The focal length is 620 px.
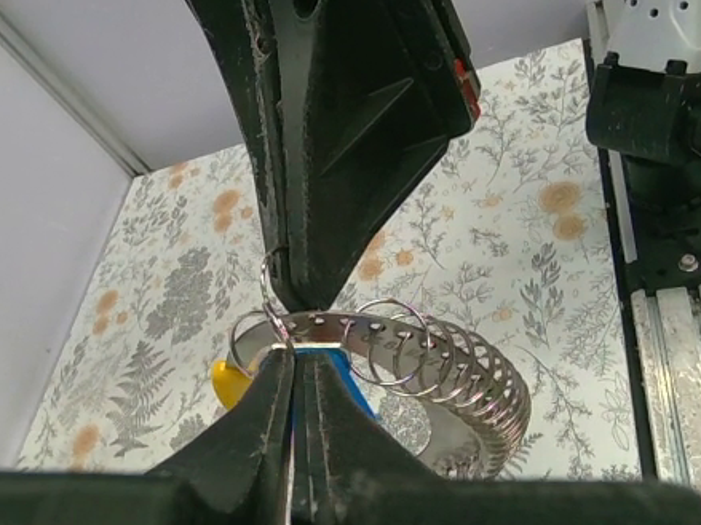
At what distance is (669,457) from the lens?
0.447m

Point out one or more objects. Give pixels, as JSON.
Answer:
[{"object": "keyring", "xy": [463, 383]}, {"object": "blue-tagged key", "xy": [340, 369]}]

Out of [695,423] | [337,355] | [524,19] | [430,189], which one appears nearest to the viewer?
[337,355]

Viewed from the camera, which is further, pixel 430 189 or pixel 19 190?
pixel 19 190

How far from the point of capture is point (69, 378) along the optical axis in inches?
31.30

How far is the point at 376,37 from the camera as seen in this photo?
0.185 meters

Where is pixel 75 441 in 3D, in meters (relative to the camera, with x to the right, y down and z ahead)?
(-0.332, 0.216, 0.719)

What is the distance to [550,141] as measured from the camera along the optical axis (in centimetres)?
67.1

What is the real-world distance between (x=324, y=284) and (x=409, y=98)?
0.070 m

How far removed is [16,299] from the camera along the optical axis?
32.22 inches

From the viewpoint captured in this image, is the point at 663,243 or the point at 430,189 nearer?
the point at 663,243

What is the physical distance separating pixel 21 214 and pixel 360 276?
51.4cm

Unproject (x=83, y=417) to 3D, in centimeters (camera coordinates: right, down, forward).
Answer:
(-33.0, 19.2, 73.8)

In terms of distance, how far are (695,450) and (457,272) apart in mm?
257

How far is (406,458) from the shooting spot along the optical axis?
8.3cm

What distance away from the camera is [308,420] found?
0.097 meters

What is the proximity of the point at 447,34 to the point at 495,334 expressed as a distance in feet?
1.330

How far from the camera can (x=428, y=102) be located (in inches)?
7.74
